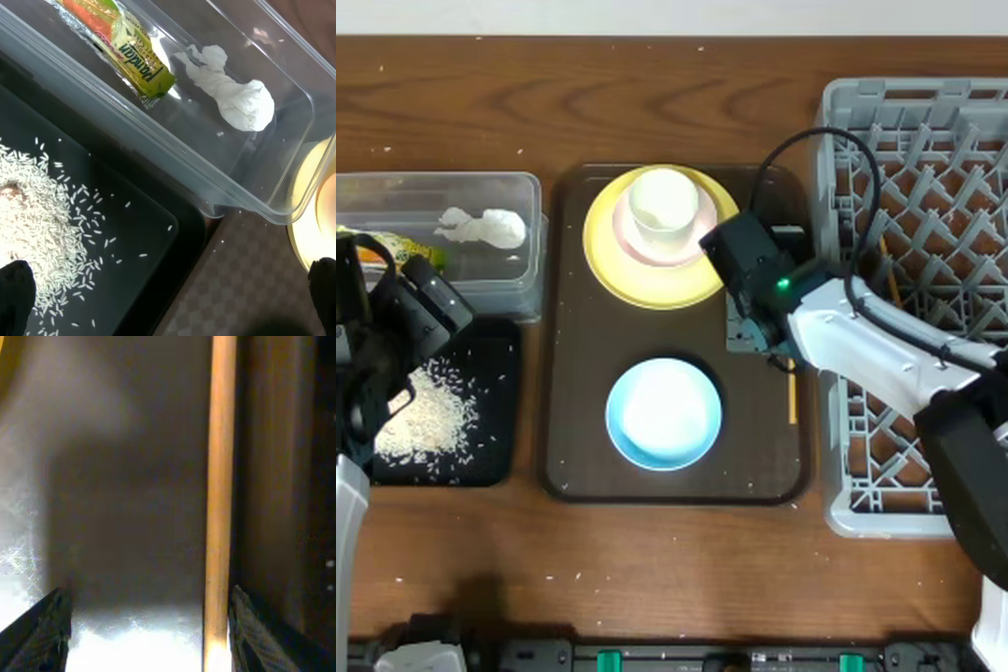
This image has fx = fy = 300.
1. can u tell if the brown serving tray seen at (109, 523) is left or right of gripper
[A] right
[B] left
[B]
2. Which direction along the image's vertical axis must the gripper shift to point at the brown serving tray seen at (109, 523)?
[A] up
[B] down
[A]
